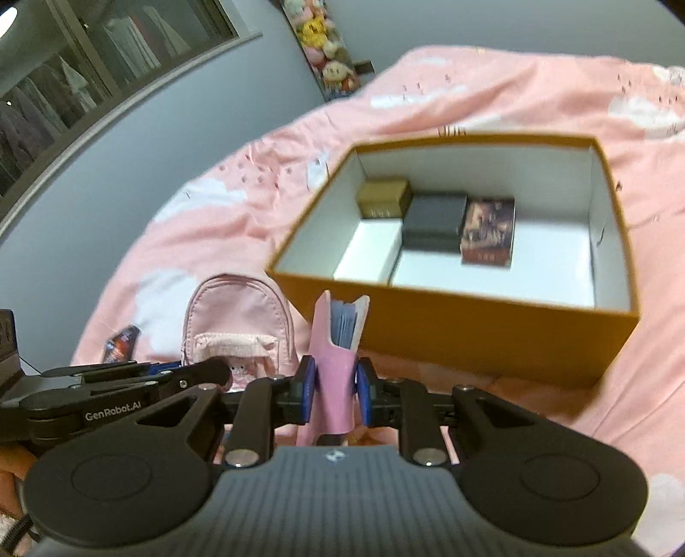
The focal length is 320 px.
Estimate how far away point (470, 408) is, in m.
0.078
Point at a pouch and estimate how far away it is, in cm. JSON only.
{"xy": [238, 317], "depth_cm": 20.8}
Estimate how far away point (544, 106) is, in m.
0.388
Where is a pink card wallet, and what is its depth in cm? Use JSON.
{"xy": [334, 364], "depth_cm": 13.6}
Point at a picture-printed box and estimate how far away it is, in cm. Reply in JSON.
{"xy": [487, 232], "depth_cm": 32.4}
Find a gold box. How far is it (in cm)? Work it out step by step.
Position in the image: (383, 199)
Edge pixels: (355, 198), (410, 198)
Span in the image = 410 − 355 = 55 px
True span ≈ 6.9 cm
Distance = focal length × true span ÷ span in the image = 320 × 6.9 ÷ 55 = 40.1 cm
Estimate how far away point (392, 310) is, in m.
0.239
